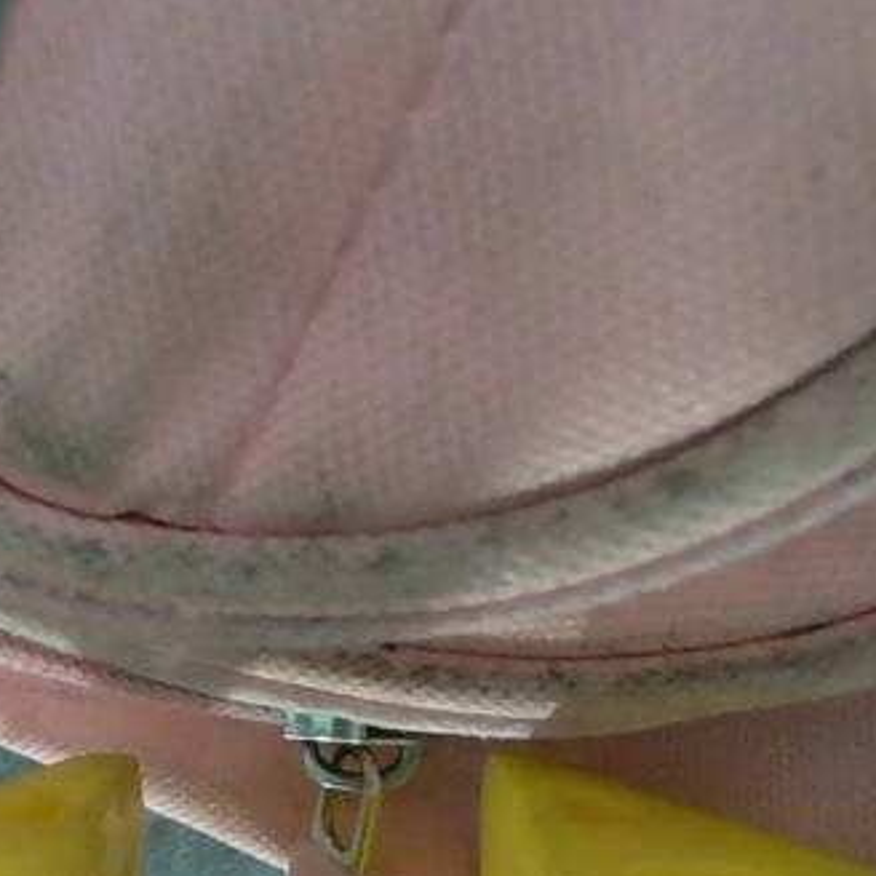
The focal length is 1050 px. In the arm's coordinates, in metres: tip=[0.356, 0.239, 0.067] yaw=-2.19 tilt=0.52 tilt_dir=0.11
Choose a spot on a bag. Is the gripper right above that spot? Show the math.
Bag: pixel (158, 268)
Where the gripper would land: (314, 805)
Offset right in the picture: about 0.003 m
Offset up in the picture: about 0.045 m
Picture right, in the arm's axes = (cos(yaw), sin(yaw)) = (cos(-2.19), sin(-2.19)) = (-0.580, -0.814)
Picture up, in the arm's axes = (-sin(yaw), cos(yaw)) = (0.814, -0.580)
Move = offset right * picture right + offset up * picture up = 0.003 * (-0.580, -0.814) + 0.045 * (0.814, -0.580) = (0.035, -0.029) m
Target = tip + move = (0.356, 0.239) + (0.035, -0.029) = (0.391, 0.210) m
Length of the move = sqrt(0.035^2 + (-0.029)^2) = 0.045 m
Lined up (within 0.02 m)? 0.045 >= 0.02, so no
